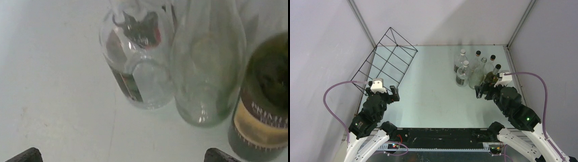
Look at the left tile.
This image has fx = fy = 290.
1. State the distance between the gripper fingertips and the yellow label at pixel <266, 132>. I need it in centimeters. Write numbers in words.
nineteen centimetres
